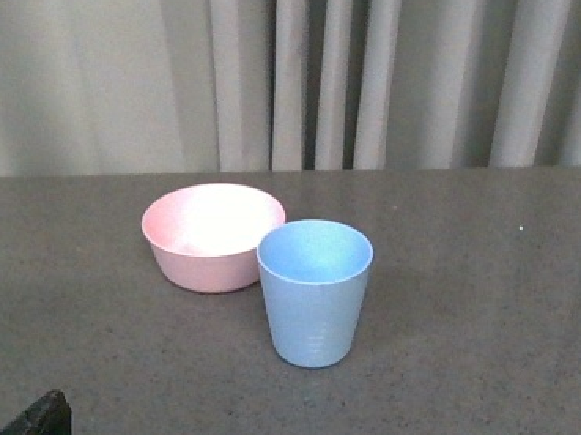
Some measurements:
From the image, the width of the cup at (312, 260) is estimated at 6.6 centimetres.
The longest measurement of the cup at (312, 260) is around 10.2 centimetres.
The pink bowl appears at a camera distance of 57.6 centimetres.
